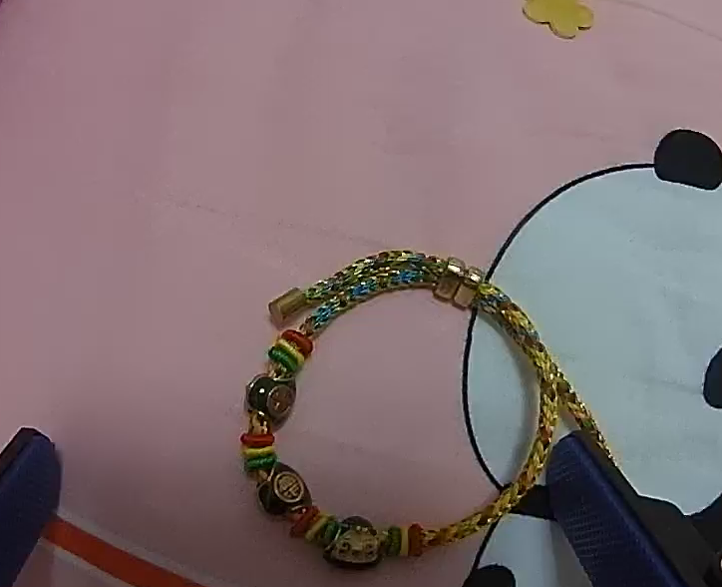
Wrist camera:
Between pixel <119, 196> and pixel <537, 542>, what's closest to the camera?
Pixel <537, 542>
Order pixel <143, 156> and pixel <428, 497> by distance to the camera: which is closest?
Pixel <428, 497>
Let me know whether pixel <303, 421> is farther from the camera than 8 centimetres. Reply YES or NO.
YES
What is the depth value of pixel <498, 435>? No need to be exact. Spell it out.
Eleven centimetres
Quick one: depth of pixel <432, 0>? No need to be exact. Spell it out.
Fifteen centimetres
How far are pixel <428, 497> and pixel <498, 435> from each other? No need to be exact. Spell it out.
Two centimetres
